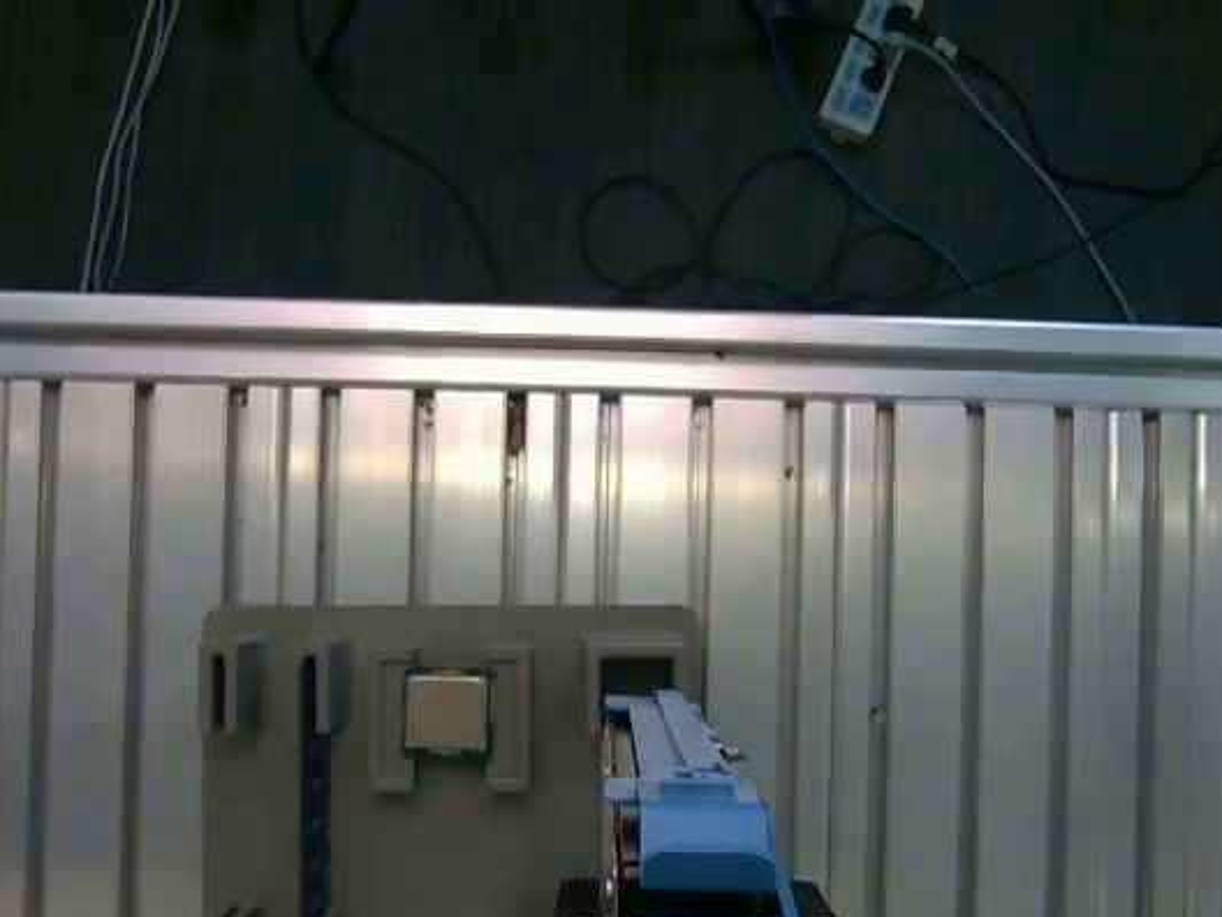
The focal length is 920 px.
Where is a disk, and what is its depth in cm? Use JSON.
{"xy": [686, 890], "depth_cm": 12.1}
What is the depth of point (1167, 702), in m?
0.399
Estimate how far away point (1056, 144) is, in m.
1.260
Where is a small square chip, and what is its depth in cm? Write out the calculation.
Position in the image: (445, 712)
Edges: (403, 712), (489, 712)
Apparent size = 489 - 403 = 86 px
True size ≈ 3.5 cm
Depth = focal length · true size / apparent size = 920 · 3.5 / 86 = 37.4 cm
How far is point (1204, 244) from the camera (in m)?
1.264
